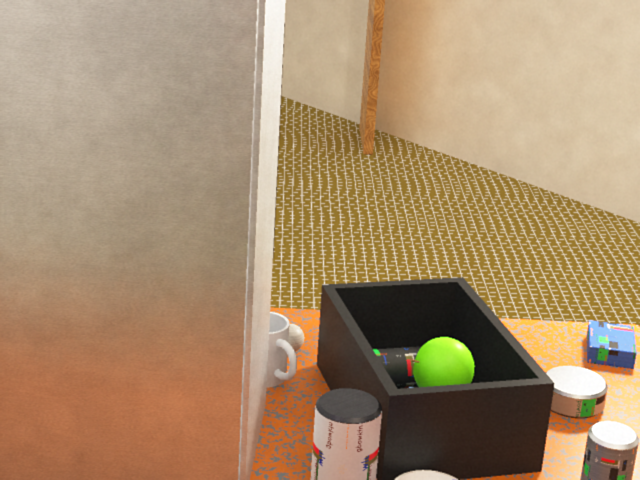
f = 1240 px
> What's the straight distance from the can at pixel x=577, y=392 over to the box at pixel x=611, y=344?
They're about 18 cm apart.
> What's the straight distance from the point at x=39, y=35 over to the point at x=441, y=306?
They're about 73 cm apart.
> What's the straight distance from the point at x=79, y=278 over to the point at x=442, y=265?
They're about 252 cm apart.
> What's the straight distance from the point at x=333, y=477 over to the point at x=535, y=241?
They're about 266 cm apart.
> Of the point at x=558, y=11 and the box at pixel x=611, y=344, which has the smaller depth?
The box at pixel x=611, y=344.
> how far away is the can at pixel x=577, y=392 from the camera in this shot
Its depth is about 158 cm.
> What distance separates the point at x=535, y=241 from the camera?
The camera is 393 cm from the point at x=535, y=241.
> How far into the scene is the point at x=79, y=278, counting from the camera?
126 cm or so.
